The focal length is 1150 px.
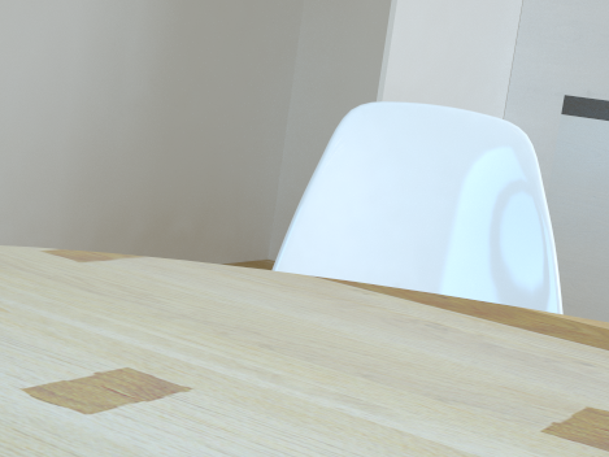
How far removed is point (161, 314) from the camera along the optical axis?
85 centimetres

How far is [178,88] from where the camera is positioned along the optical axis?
485cm

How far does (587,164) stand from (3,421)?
6.35 ft

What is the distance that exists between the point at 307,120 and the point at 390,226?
13.1 ft

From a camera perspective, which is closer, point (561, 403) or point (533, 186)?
point (561, 403)

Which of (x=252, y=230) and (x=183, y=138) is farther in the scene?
(x=252, y=230)

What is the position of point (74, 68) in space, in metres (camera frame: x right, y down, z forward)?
(-0.86, -0.60, 4.31)

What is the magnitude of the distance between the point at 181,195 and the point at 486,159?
3.52m

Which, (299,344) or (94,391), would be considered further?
(299,344)

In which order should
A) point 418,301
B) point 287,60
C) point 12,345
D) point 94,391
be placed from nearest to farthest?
point 94,391, point 12,345, point 418,301, point 287,60

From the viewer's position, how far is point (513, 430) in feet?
2.23

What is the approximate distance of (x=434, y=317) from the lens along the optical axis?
99 cm

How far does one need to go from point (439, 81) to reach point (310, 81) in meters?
1.74

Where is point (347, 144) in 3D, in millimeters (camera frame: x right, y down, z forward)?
(58, -114, 1560)

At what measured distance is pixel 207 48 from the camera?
4957 mm

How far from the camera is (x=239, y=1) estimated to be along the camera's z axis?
5089 millimetres

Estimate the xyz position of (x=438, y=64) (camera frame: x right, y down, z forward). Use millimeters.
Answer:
(442, -543, 3811)

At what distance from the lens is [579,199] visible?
7.73 ft

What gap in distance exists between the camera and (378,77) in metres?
5.31

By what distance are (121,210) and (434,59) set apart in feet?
5.11

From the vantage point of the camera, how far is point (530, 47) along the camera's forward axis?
14.1ft

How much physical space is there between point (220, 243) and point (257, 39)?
37.5 inches

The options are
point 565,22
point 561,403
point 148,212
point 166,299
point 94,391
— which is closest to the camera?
point 94,391
